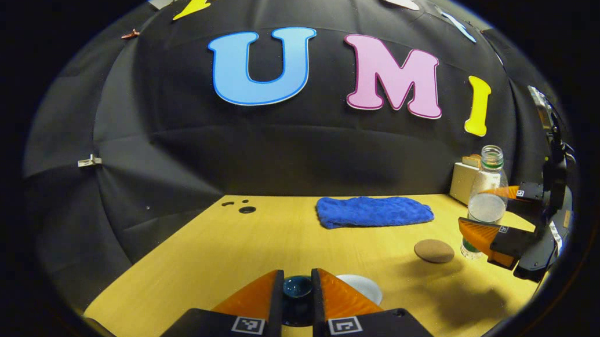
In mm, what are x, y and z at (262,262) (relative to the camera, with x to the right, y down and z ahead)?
(-68, 193, 294)

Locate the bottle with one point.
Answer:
(486, 206)

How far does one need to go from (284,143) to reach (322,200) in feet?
0.746

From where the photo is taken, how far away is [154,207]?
52.9 centimetres

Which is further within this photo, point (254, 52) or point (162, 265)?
point (254, 52)

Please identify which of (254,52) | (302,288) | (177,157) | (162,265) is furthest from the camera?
(177,157)

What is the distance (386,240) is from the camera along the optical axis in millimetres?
348

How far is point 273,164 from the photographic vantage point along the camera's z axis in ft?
1.929

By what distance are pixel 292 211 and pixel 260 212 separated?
9.6 centimetres

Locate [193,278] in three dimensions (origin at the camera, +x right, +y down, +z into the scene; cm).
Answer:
(-17.8, 20.4, 21.9)

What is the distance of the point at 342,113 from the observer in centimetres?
51.9

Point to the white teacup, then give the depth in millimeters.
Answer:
(362, 287), 176 millimeters

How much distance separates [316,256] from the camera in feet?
1.021

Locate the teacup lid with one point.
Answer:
(297,287)

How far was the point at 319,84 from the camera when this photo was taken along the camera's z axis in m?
0.491

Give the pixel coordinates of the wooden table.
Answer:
(247,246)

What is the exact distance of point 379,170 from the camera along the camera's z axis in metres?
0.580

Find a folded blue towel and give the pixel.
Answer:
(375, 212)

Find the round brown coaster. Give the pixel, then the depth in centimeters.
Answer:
(434,251), 27.2 centimeters

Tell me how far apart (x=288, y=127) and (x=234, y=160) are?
0.215 meters

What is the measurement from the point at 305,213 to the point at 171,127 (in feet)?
1.830

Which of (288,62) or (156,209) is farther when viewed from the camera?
(156,209)

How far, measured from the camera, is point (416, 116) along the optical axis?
1.659 ft
